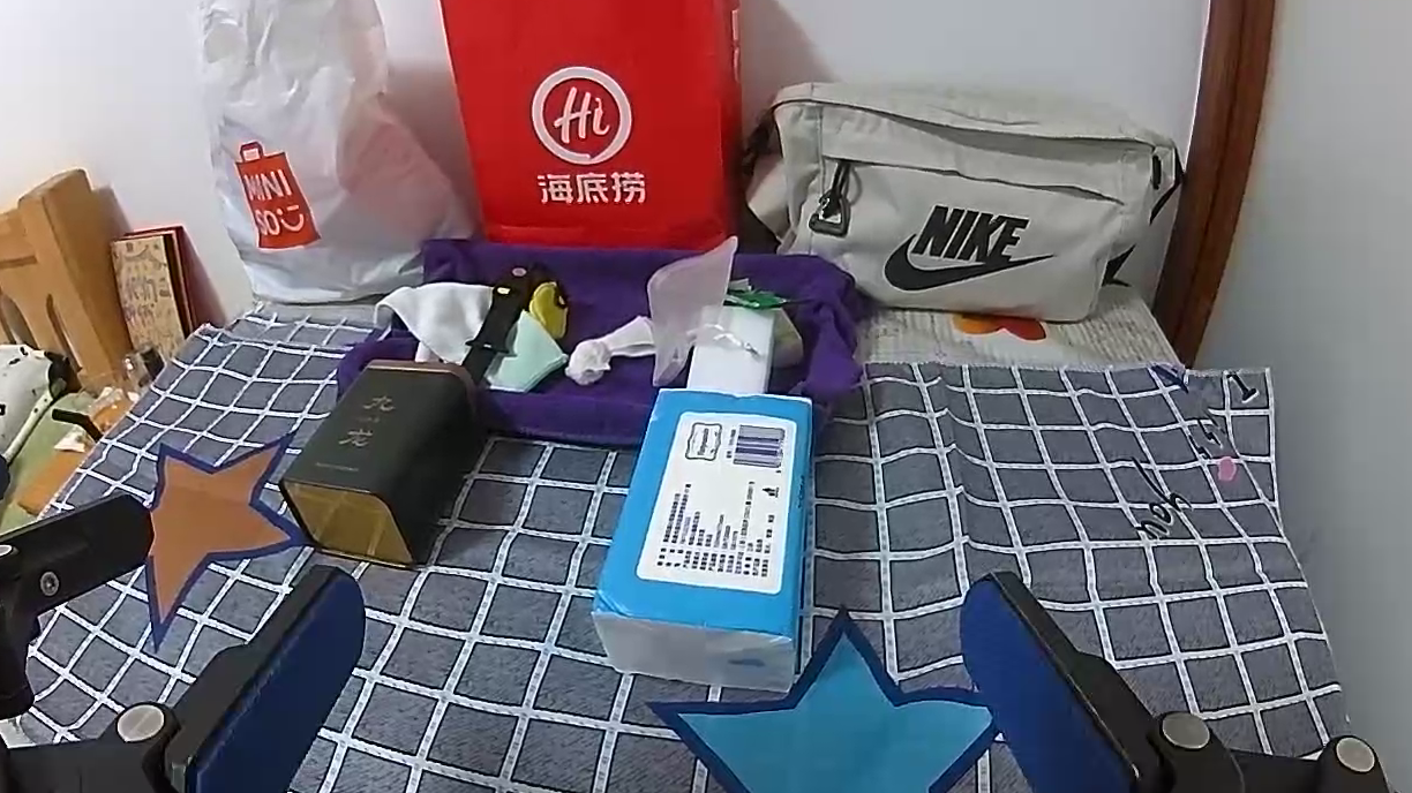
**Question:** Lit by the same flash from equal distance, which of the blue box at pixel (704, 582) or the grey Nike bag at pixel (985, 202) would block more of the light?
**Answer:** the grey Nike bag

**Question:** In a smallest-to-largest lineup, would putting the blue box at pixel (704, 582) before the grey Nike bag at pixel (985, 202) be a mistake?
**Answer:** no

